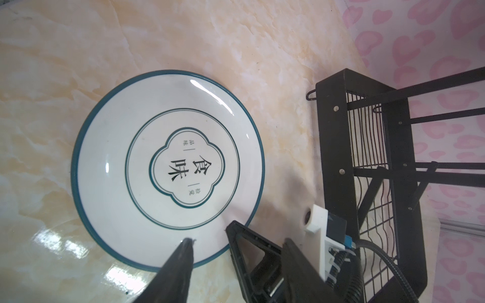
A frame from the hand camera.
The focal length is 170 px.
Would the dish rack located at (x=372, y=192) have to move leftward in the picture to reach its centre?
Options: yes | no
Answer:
yes
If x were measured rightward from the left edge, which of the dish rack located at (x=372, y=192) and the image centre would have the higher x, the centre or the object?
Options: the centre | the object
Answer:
the object
